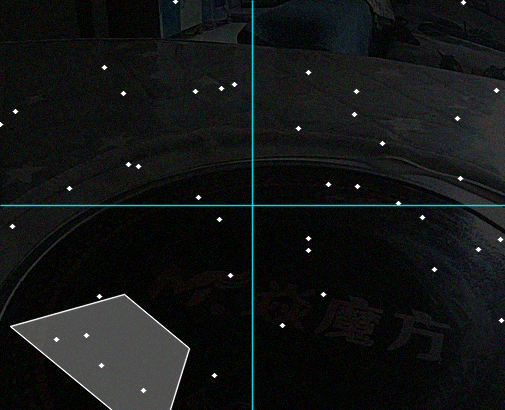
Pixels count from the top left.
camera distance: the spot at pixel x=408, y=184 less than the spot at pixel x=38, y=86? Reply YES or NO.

YES

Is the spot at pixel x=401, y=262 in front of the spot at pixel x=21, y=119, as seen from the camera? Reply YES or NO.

YES

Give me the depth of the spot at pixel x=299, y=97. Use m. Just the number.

0.379

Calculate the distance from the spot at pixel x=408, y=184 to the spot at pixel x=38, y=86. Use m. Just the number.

0.313

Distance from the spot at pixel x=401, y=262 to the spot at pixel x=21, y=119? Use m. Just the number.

0.281

